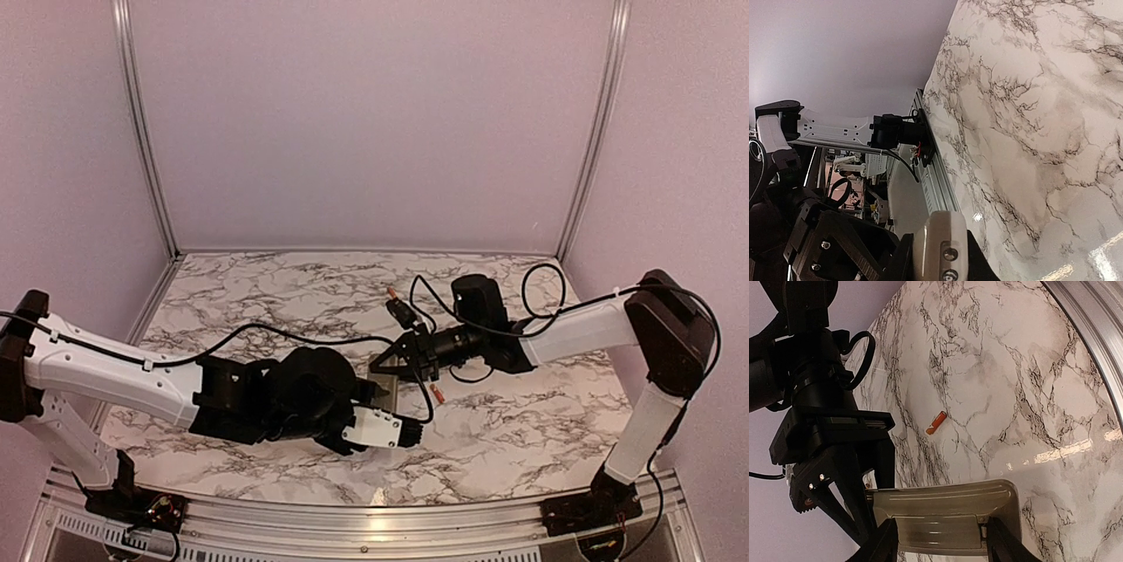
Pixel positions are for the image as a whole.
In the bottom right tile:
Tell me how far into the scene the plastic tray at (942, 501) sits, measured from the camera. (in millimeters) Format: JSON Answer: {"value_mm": 105}
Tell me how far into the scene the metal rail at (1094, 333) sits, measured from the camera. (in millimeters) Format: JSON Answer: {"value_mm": 146}
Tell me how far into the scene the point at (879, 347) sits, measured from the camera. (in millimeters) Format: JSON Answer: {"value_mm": 490}
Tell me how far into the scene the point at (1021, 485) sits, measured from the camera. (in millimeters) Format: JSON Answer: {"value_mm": 198}
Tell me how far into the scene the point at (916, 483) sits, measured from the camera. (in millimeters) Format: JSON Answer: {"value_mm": 326}
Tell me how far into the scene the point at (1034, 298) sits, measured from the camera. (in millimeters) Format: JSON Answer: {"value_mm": 195}
